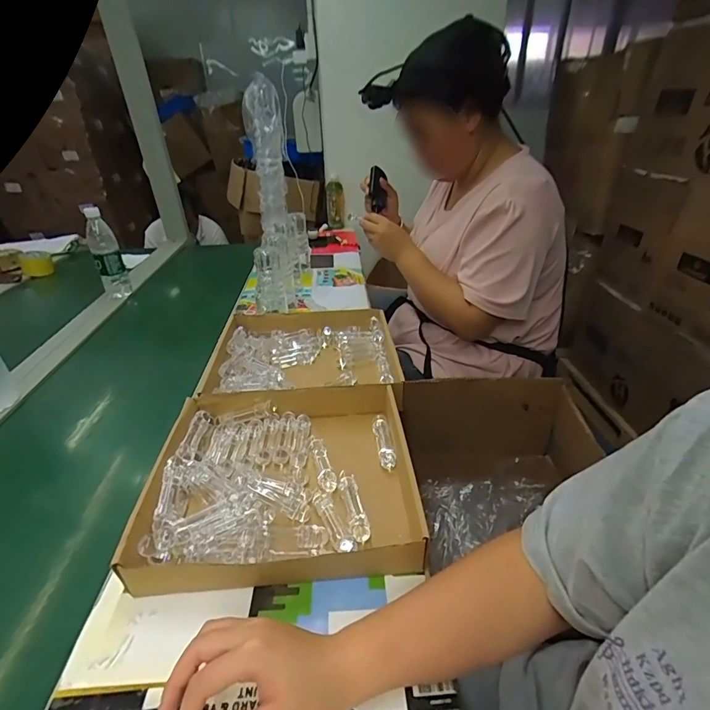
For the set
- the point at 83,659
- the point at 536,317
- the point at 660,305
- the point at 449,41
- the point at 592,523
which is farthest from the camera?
the point at 660,305

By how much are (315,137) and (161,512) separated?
2.032 metres

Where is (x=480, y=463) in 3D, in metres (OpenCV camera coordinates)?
(0.307, 0.265, 0.995)

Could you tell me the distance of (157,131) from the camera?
1.440 metres

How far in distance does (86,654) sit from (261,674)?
0.201 m

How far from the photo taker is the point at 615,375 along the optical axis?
5.191 ft

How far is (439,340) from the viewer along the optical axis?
37.35 inches

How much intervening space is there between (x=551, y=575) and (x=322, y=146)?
7.103 feet

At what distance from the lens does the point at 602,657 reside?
0.888 feet

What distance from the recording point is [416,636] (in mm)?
339

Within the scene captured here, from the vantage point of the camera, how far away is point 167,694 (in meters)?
0.290

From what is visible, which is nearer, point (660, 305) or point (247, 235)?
point (660, 305)

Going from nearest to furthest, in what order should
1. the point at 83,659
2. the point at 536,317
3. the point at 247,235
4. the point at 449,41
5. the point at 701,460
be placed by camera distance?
the point at 701,460, the point at 83,659, the point at 449,41, the point at 536,317, the point at 247,235

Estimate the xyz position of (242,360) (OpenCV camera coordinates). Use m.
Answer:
(-0.207, 0.010, 0.750)

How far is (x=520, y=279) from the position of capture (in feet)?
2.546

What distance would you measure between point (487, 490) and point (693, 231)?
0.876m

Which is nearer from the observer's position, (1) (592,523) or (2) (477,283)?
(1) (592,523)

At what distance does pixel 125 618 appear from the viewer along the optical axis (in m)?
0.393

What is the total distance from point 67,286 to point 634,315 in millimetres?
2015

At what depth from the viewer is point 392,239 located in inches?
33.93

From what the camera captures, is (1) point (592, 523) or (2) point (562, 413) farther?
(2) point (562, 413)

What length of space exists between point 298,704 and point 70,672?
22.1 cm

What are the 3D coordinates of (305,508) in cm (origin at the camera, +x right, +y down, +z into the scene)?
(-5.9, 18.3, 48.6)
